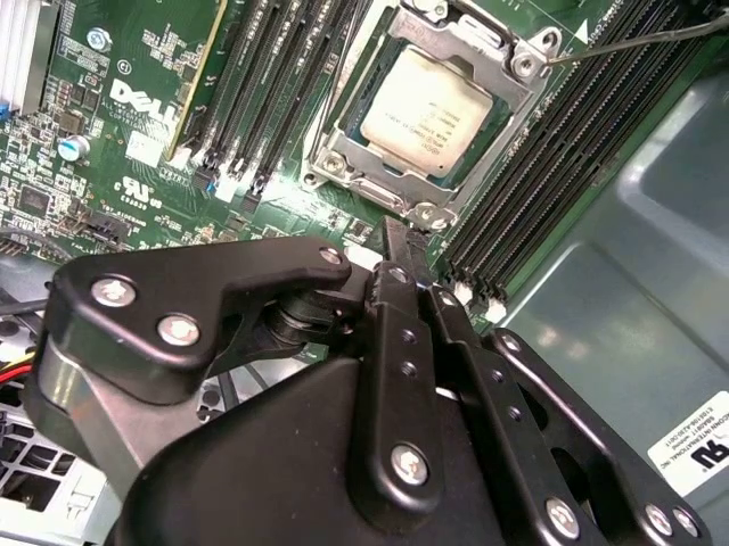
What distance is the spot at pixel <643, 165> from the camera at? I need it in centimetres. 19.6 centimetres.
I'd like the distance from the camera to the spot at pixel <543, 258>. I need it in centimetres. 22.1 centimetres.
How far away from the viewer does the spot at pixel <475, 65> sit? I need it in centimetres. 17.1 centimetres.
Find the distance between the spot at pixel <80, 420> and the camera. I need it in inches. 2.7 inches.
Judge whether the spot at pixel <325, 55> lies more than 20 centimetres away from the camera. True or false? False.
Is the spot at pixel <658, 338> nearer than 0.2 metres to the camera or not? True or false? True.
